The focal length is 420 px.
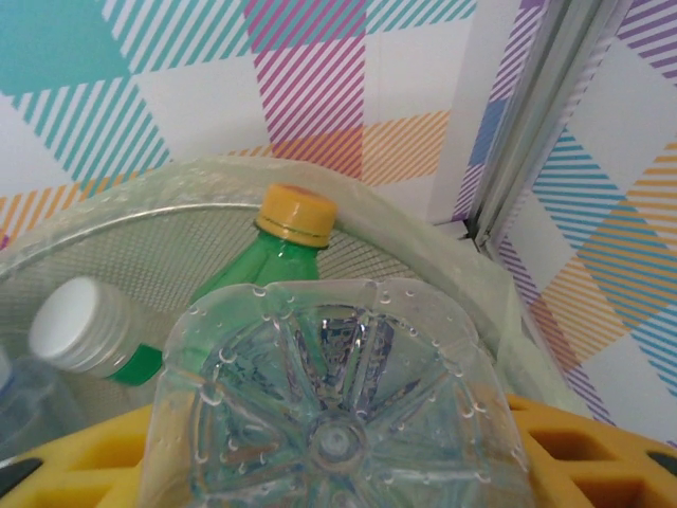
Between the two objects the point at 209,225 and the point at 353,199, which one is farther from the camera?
the point at 209,225

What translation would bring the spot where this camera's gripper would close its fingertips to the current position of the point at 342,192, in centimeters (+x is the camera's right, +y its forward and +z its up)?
(0.2, 7.7, 6.1)

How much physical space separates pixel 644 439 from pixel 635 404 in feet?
1.31

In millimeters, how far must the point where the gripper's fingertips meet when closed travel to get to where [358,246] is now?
102

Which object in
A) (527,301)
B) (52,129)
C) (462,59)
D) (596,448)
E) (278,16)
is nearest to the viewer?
(596,448)

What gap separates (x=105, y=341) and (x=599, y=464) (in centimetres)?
18.8

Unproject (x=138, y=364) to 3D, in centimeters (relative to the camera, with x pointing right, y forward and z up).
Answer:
(-9.5, 20.1, -5.3)

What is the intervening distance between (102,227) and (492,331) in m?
0.17

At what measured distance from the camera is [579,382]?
1.473 ft

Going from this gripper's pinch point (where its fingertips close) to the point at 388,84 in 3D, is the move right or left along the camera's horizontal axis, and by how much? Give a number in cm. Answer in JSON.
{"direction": "right", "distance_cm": 4.6}

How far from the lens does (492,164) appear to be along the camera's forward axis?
1.533ft

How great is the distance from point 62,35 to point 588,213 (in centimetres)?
44.2

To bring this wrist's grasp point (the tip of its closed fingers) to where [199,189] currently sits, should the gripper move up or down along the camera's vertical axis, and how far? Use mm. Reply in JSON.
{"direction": "up", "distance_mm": 65}

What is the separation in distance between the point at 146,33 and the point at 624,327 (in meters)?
0.45

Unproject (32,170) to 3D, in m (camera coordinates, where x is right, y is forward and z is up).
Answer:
(-0.250, 0.341, 0.070)

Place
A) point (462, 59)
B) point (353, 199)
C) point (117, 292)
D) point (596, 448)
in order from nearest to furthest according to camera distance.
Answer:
point (596, 448)
point (353, 199)
point (117, 292)
point (462, 59)

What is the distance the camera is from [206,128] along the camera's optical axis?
35.0 cm

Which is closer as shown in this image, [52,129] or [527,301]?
[52,129]

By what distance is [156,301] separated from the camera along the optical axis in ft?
0.76

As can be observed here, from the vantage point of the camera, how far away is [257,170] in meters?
0.18

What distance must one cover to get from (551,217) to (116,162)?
0.43m

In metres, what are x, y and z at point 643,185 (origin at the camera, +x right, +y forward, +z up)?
(0.243, 0.322, 0.055)

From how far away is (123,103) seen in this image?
312mm

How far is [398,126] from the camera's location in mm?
400

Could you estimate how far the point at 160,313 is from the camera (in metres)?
0.22

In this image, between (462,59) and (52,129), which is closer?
(52,129)

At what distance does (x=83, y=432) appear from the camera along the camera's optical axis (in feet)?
0.23
